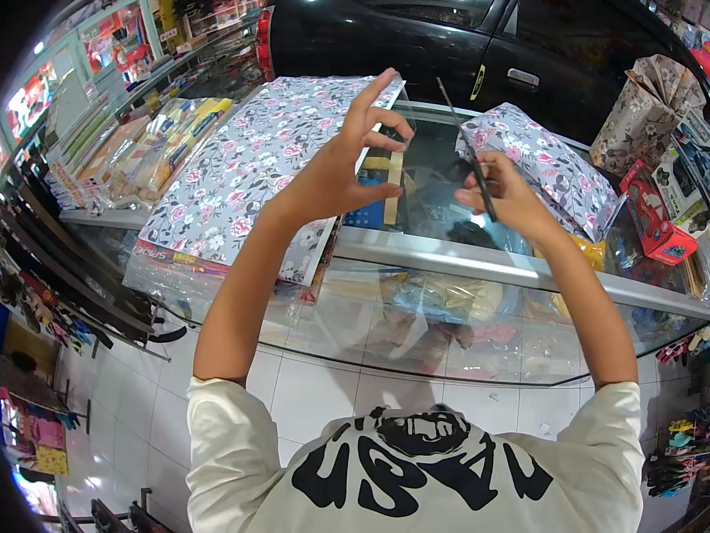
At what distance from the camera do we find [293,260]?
302 mm

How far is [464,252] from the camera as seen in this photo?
325 mm

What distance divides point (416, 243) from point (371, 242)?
5.5 centimetres

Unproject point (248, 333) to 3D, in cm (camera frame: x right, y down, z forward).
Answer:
(-11.0, 6.6, 26.5)

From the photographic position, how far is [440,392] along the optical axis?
3.916 feet

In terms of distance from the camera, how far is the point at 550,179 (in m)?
0.296

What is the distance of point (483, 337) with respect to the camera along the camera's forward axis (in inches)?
26.05

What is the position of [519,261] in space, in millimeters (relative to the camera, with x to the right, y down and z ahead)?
(206, -8, 312)

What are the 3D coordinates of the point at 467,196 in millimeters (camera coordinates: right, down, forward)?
(118, -76, 277)

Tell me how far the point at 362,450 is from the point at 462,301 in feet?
1.020

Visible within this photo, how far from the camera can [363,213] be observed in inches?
16.88

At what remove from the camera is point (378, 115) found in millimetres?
221

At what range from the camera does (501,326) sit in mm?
689

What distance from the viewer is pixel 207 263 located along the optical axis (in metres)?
0.320
